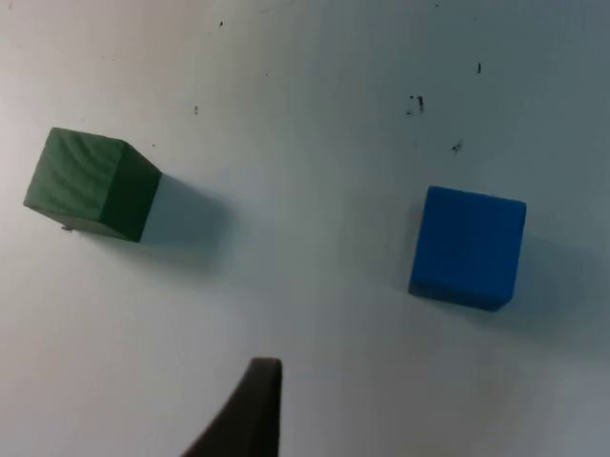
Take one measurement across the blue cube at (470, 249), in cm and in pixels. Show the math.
True size ≈ 4.8 cm
Opposite edges: (418, 240), (518, 258)
Size in the image = sqrt((518 - 418)^2 + (258 - 240)^2) = 102 px
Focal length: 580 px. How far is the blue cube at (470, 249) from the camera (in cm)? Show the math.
Depth = focal length * true size / size in the image = 580 * 4.8 / 102 = 27.3 cm
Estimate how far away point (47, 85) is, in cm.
41.3
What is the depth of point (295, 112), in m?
0.377
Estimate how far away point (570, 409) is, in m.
0.307
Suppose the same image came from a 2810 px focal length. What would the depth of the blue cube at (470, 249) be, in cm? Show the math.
Depth = focal length * true size / size in the image = 2810 * 4.8 / 102 = 132.2 cm
